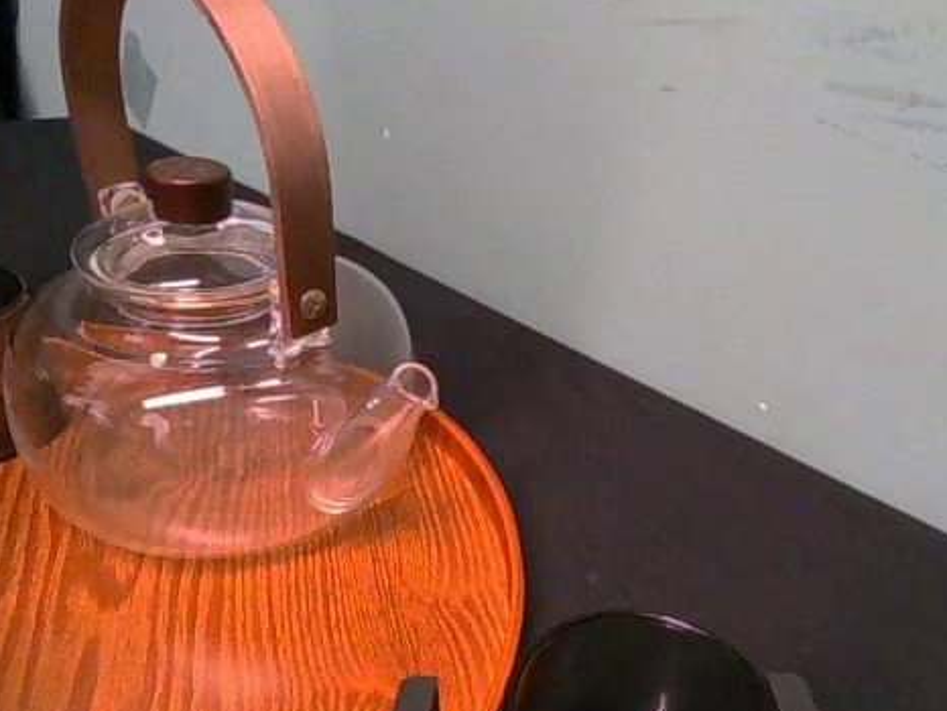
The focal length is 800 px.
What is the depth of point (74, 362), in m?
0.256
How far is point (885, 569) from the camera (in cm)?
32.7
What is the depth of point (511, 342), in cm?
46.3
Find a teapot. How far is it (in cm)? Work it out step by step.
Pixel: (187, 413)
Edge pixels: (61, 31), (281, 543)
Size in the image = √((281 - 61)² + (543 - 31)²) = 557 px
True size ≈ 18.6 cm
Distance from the camera = focal length × true size / size in the image = 800 × 18.6 / 557 = 26.7 cm
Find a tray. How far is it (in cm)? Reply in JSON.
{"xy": [124, 707], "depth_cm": 23.3}
